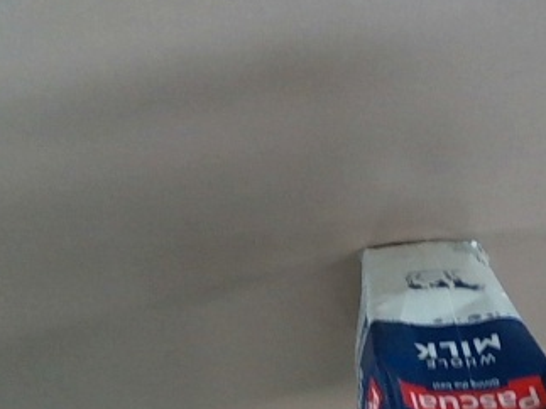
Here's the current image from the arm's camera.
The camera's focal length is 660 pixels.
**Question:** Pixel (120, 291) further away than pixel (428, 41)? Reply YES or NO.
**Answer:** YES

